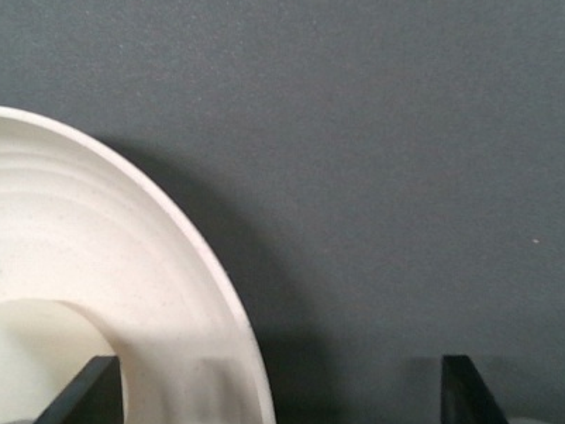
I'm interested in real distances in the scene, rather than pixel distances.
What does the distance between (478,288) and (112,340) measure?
11.5 centimetres

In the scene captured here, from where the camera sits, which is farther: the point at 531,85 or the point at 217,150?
the point at 217,150

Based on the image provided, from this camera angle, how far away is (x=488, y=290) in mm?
154

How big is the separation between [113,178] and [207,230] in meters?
0.033

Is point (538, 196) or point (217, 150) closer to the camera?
point (538, 196)

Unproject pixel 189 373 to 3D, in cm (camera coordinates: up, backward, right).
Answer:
(-5.0, -17.2, -2.8)

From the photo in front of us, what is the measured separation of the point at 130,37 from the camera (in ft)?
0.584

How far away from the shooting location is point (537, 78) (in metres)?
0.147

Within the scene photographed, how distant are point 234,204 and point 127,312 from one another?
0.157 ft

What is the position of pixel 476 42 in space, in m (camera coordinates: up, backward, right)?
(0.048, -0.150, 0.055)

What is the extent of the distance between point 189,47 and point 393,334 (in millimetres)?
109

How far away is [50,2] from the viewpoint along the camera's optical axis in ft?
0.607

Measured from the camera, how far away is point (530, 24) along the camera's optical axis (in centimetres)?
14.6

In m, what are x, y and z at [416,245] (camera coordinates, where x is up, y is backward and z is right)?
(-0.010, -0.158, 0.039)

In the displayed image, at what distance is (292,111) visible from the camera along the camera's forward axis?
165mm

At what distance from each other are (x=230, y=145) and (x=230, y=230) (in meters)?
0.027

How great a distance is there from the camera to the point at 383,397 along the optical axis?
0.164m

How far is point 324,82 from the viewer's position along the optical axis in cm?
16.2

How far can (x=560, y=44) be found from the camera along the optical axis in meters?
0.144

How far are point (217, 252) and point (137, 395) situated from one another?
0.174ft

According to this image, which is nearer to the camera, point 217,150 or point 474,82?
point 474,82
